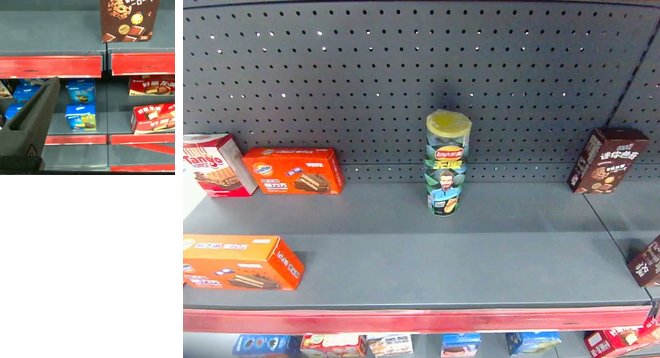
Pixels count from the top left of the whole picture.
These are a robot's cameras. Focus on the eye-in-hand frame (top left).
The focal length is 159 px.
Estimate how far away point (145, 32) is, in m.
0.294
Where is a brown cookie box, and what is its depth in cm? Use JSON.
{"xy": [129, 20], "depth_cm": 27.4}
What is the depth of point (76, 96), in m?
0.623
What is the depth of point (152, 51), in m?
0.296
